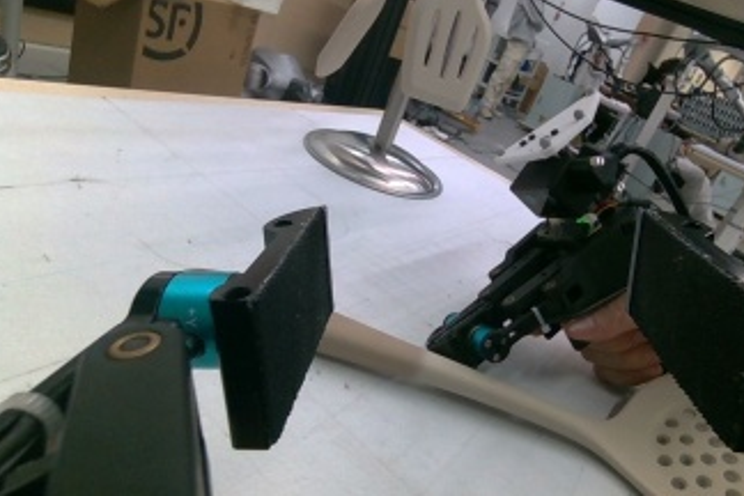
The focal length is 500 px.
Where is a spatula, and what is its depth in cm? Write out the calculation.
Position in the image: (448, 26)
Endpoints: (408, 19), (490, 30)
Size in the image = √((490 − 408)² + (30 − 19)²) = 83 px
Physical size ≈ 6.6 cm
Distance from the camera = focal length × physical size / size in the image = 500 × 6.6 / 83 = 39.8 cm
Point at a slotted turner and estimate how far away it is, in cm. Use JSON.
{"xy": [655, 442], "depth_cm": 25.2}
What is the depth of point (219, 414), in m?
0.188
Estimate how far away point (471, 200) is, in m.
0.533
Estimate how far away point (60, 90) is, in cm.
37.6
